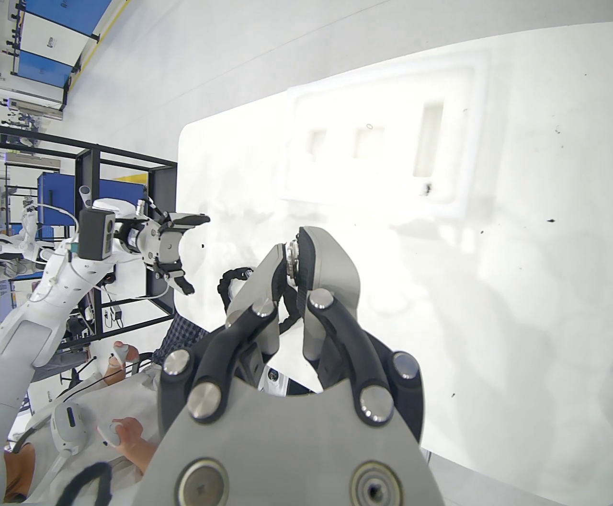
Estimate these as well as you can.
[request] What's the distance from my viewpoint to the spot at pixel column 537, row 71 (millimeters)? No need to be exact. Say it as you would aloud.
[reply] two hundred forty-two millimetres
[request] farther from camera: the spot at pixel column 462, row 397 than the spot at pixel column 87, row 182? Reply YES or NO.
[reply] NO
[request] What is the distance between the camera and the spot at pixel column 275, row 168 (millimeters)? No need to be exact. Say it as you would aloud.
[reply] four hundred eighty-four millimetres
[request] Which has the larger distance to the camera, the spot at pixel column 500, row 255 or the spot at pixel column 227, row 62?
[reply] the spot at pixel column 227, row 62
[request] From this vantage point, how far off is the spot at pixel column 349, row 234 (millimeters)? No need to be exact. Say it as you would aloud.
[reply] three hundred ninety-eight millimetres
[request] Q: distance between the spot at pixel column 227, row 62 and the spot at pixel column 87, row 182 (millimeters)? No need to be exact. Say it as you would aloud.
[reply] one thousand one hundred sixty millimetres
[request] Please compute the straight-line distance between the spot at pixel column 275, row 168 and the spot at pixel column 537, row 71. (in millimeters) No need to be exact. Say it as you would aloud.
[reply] four hundred twenty-three millimetres
